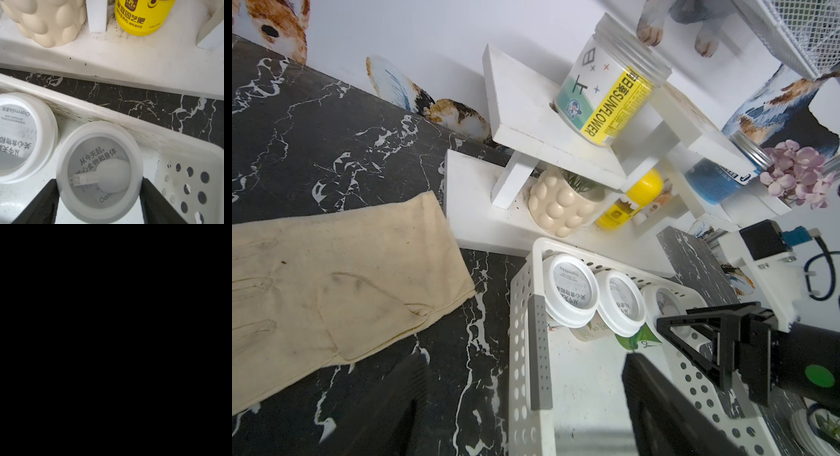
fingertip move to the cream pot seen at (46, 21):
0.060 m to the left; 0.111 m up; 0.103 m forward
